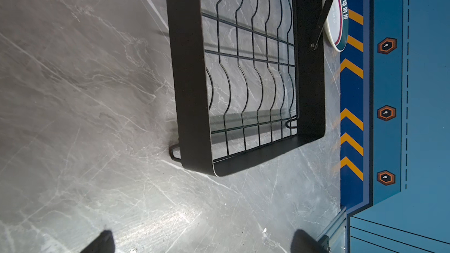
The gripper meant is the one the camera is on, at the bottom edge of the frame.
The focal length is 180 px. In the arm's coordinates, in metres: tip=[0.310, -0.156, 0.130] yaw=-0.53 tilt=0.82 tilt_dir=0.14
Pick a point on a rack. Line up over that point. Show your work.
Rack: pixel (246, 24)
Going straight down, the gripper lands at: (131, 190)
Error right in the picture ~ 0.177 m
Error up in the picture ~ 0.217 m
Picture right, in the arm's axes = (cos(yaw), sin(yaw)) = (cos(-0.53), sin(-0.53)) = (0.863, -0.506)
Picture up, in the arm's axes = (-sin(yaw), cos(yaw)) = (0.506, 0.863)
Move = error right * picture right + error up * picture up = 0.177 * (0.863, -0.506) + 0.217 * (0.506, 0.863) = (0.263, 0.098) m
Target = tip + move = (0.310, -0.156) + (0.263, 0.098) = (0.573, -0.058) m
Distance to move = sqrt(0.263**2 + 0.098**2) = 0.281 m
Lined up to begin with (within 0.02 m)? 0.281 >= 0.02, so no
